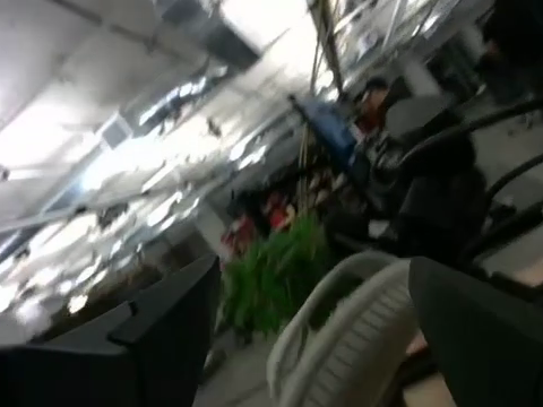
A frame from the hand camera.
Q1. Seen from the camera, which is farther off, the surface at (141, 127) or the surface at (396, 54)?
A1. the surface at (396, 54)

Q2. Please report the distance between the lens and the surface at (13, 166). (in feet)
A2. 11.7 ft

Q3. distance camera the surface at (183, 159)
(in feet)
A3. 16.4 ft

